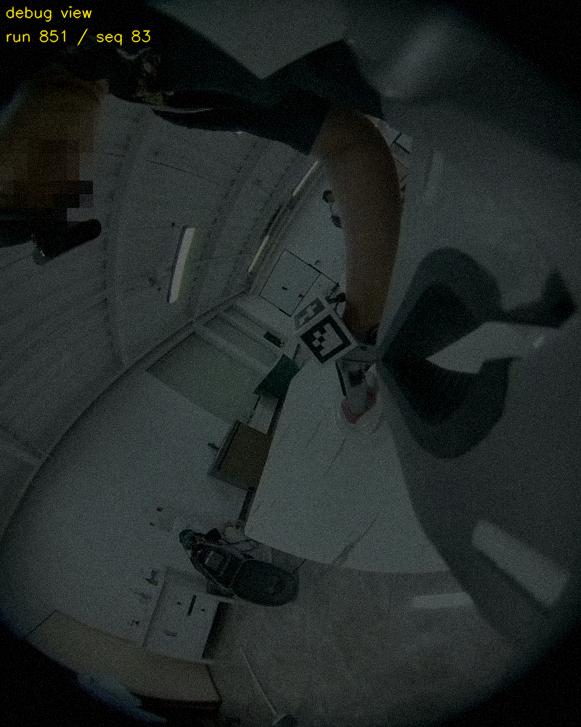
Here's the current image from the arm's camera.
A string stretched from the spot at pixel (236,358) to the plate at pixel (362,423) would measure 3.9 m.
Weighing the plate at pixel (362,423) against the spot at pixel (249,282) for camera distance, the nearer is the plate at pixel (362,423).
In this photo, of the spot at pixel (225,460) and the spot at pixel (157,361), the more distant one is the spot at pixel (157,361).
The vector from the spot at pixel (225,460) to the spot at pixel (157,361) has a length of 2.3 m.
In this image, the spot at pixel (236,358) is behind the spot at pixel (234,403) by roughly 0.7 m.
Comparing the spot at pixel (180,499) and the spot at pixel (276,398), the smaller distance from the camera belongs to the spot at pixel (180,499).
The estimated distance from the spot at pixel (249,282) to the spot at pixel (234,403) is 3.5 m.
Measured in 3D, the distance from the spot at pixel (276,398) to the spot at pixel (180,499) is 2.4 m.
